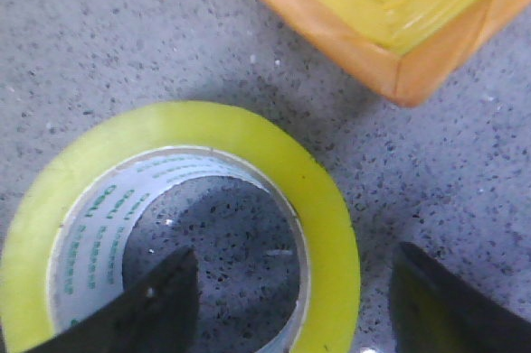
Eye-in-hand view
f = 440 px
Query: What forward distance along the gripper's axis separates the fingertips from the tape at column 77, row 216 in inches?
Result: 1.4
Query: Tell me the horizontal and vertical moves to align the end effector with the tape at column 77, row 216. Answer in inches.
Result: 2.7 to the left / 0.3 up
